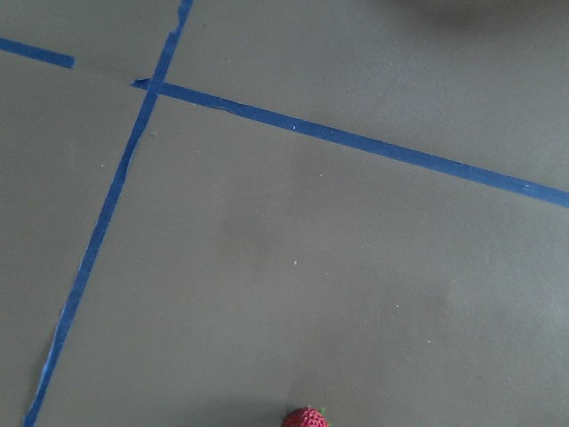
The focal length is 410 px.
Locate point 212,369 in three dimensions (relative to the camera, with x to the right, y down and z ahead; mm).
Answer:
(-49, 107, 278)

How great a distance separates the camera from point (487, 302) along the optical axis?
0.880 feet

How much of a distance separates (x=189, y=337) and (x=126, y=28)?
240 millimetres

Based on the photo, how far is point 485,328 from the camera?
266mm

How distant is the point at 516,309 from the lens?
10.47 inches

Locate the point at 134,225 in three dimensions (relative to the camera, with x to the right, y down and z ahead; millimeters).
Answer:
(-109, 10, 298)

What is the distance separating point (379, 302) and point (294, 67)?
178 millimetres

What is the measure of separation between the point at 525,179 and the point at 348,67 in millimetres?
145

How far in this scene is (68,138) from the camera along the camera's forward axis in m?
0.313

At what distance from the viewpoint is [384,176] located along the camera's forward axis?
0.286 m

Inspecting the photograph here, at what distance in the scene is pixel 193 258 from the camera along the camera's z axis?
29.1 centimetres

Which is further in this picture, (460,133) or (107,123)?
(107,123)

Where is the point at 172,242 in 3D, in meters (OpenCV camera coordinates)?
(-0.081, 0.022, 0.294)

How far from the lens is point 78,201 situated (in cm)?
30.5

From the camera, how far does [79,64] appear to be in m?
0.321

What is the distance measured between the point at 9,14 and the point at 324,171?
289 millimetres

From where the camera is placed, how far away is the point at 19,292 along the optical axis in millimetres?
299

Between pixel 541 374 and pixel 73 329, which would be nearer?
pixel 541 374

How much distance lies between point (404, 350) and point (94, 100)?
28.9 centimetres

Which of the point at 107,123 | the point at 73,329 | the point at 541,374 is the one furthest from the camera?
the point at 107,123

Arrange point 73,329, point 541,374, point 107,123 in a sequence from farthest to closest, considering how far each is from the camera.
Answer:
1. point 107,123
2. point 73,329
3. point 541,374

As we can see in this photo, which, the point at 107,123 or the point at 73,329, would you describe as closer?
the point at 73,329

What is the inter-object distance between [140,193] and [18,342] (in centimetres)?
13.8
